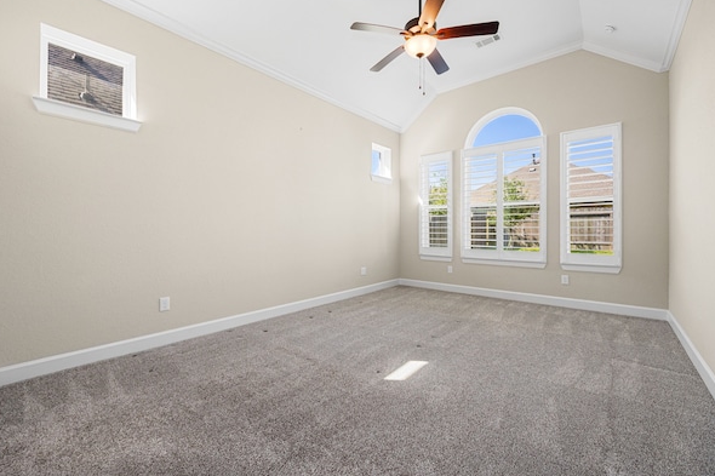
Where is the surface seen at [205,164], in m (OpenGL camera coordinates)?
(-1.60, 0.78, -3.43)

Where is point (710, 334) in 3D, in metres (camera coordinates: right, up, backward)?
(2.47, -0.68, -2.24)

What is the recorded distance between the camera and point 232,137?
364cm

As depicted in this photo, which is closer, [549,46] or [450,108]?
[549,46]

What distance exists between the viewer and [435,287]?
18.9ft

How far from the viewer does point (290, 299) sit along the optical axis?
433cm

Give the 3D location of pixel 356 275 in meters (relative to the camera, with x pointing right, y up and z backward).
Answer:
(0.00, -0.61, -5.36)

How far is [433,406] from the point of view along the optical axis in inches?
80.7

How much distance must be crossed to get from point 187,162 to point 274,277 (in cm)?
166

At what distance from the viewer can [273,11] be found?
10.9 feet

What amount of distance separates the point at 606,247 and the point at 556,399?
2.95 m

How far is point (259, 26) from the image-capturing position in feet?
11.2

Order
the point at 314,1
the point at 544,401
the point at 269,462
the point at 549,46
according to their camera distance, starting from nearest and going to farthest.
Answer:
the point at 269,462, the point at 544,401, the point at 314,1, the point at 549,46

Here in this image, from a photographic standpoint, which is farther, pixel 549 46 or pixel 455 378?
pixel 549 46

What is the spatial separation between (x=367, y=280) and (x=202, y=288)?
280 centimetres

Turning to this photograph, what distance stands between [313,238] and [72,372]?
2795 millimetres

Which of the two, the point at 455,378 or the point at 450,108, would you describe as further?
the point at 450,108

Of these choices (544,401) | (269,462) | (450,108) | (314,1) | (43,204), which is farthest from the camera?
(450,108)

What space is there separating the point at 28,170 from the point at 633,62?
6.22 meters

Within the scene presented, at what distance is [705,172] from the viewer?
2360 mm

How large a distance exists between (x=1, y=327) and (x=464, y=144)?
5.67 metres

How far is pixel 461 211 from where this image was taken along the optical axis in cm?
537

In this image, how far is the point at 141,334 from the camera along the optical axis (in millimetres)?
3000
